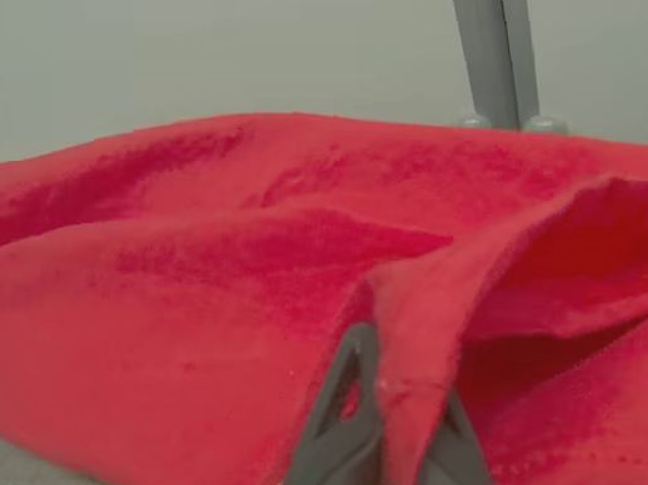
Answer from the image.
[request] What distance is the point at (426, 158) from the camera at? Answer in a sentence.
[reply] Seen from the camera, the point at (426, 158) lies at a depth of 18.1 centimetres.
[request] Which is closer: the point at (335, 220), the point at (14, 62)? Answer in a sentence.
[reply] Of the point at (335, 220) and the point at (14, 62), the camera is closer to the point at (335, 220).
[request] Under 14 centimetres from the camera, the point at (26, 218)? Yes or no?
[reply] no
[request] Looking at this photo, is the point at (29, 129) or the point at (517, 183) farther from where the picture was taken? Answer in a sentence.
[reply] In terms of distance to the camera, between the point at (29, 129) and the point at (517, 183) the larger belongs to the point at (29, 129).
